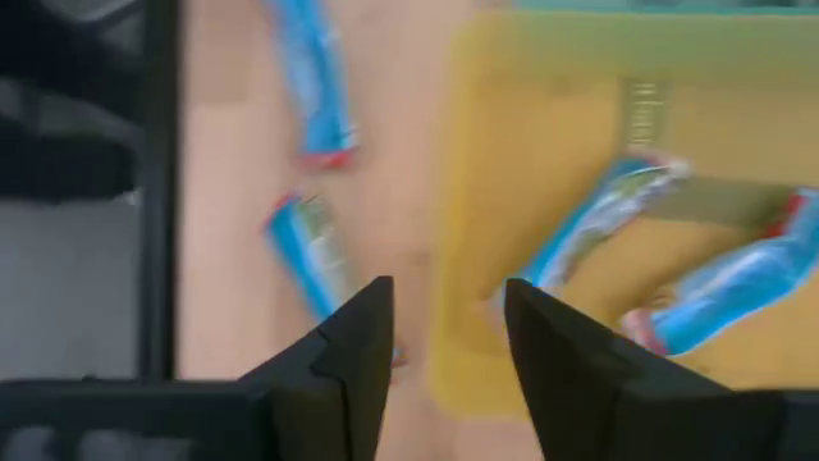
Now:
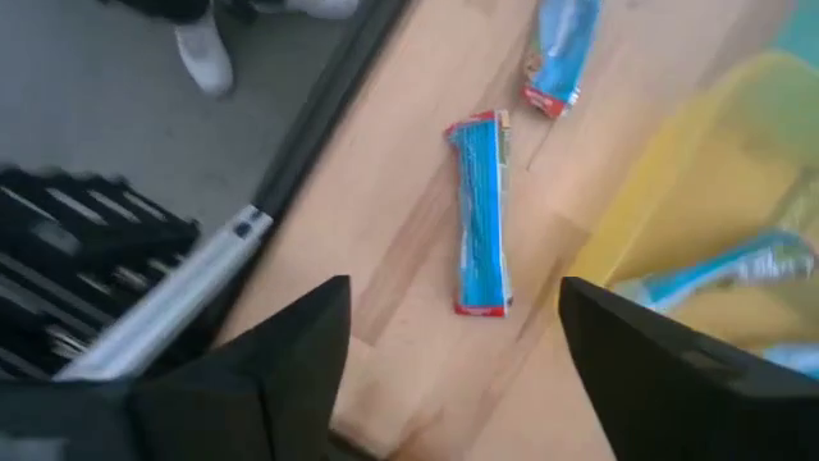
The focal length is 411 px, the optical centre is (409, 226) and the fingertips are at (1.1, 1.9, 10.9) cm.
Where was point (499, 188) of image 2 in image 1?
[320, 266]
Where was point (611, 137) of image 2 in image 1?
[414, 151]
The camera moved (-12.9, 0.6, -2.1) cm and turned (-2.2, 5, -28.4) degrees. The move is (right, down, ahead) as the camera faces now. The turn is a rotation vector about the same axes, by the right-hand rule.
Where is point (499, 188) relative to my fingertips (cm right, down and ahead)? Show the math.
Match in image 1: (320, 266)
Lens distortion: small
With the camera's turn undone = (320, 266) rotated by (2.2, -5, 28.4) degrees = (278, 194)
Parallax in x = 278 - 499 = -221 px
Pixels from centre = 278 - 409 = -131 px
Depth = (focal length * move right - pixels from centre * move ahead) / parallax = (411 * (-12.9) - (-131) * (-2.1)) / (-221) = (-5301.9 - 275.1) / (-221) = -5577 / (-221) = 25.2 cm
Right of the camera = (x - centre x) * depth / focal length = (499 - 409) * 25.2 / 411 = 5.5 cm
Down from the camera = (y - centre y) * depth / focal length = (188 - 226) * 25.2 / 411 = -2.3 cm
Offset = (right, down, depth) - fingertips = (5.5, -2.3, 25.2) - (1.1, 1.9, 10.9) = (4.4, -4.2, 14.3) cm
Is that point where the fingertips would close? no
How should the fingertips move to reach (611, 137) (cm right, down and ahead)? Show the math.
Match in image 1: (414, 151)
Lens distortion: small
With the camera's turn undone = (414, 151) rotated by (2.2, -5, 28.4) degrees = (419, 138)
Parallax in x = 419 - 611 = -192 px
Pixels from centre = 419 - 409 = 10 px
Depth = (focal length * move right - pixels from centre * move ahead) / parallax = (411 * (-12.9) - 10 * (-2.1)) / (-192) = (-5301.9 - (-21)) / (-192) = -5280.9 / (-192) = 27.5 cm
Right of the camera = (x - centre x) * depth / focal length = (611 - 409) * 27.5 / 411 = 13.5 cm
Down from the camera = (y - centre y) * depth / focal length = (137 - 226) * 27.5 / 411 = -6.0 cm
Offset = (right, down, depth) - fingertips = (13.5, -6.0, 27.5) - (1.1, 1.9, 10.9) = (12.4, -7.9, 16.6) cm
Is that point where the fingertips would close? no
